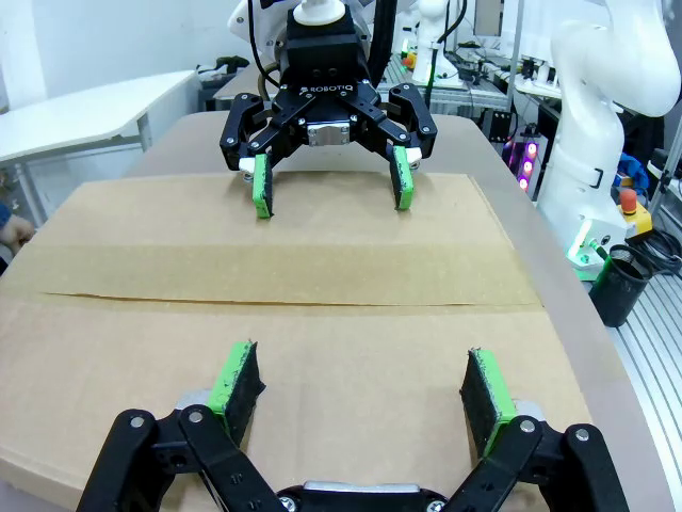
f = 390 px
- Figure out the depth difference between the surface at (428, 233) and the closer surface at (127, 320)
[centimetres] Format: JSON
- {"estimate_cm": 6.0}
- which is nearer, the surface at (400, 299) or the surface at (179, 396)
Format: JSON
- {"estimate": "surface at (179, 396)"}
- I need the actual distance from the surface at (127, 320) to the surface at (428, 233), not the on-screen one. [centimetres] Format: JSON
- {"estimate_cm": 17.4}
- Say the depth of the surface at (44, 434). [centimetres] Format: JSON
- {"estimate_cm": 11.3}
